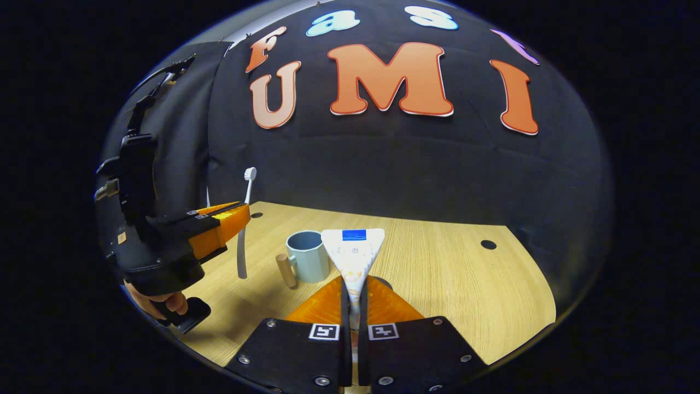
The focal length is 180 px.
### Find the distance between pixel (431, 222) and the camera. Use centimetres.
Roughly 50.5cm.

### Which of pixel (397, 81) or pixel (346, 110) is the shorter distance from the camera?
Pixel (397, 81).

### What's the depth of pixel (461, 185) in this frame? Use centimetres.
Roughly 42.7cm.

